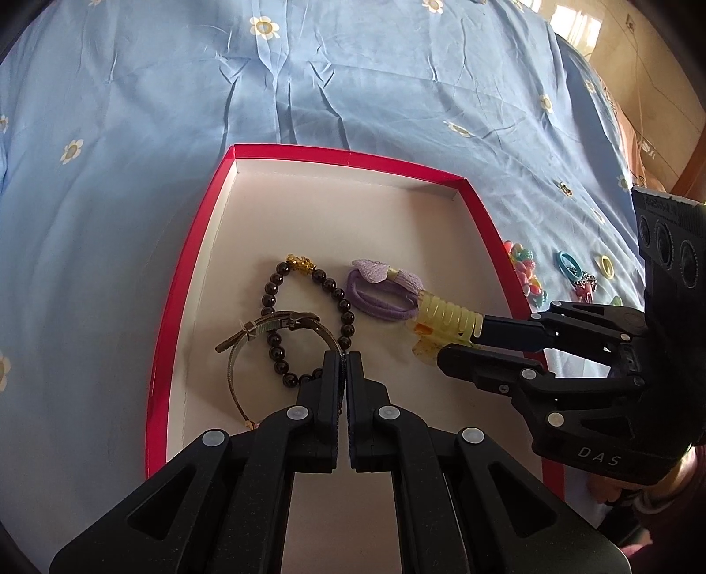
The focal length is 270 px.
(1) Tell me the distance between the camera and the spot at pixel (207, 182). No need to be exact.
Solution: Approximately 207 millimeters
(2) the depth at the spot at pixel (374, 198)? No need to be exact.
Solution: Approximately 213 millimeters
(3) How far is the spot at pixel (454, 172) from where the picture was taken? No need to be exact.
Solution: Approximately 259 millimeters
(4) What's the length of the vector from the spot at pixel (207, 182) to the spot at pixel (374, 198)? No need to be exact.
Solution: Approximately 148 millimeters
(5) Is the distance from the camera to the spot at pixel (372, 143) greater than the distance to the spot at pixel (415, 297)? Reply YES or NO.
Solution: YES
